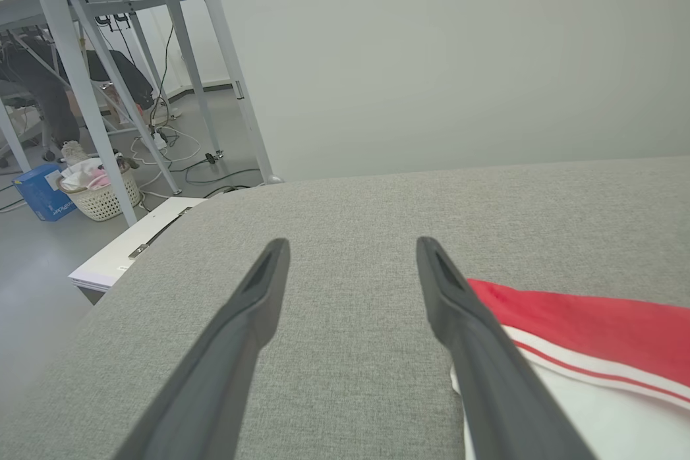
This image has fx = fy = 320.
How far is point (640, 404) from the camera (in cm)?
15.9
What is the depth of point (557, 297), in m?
0.211
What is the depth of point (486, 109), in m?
0.565
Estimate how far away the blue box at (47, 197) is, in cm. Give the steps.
Real span ≈ 22.4 cm
Edges: (33, 169), (58, 218)
Apparent span = √((58 - 33)² + (218 - 169)²) = 55 px
Depth = focal length × real span / apparent span = 320 × 22.4 / 55 = 130.3 cm
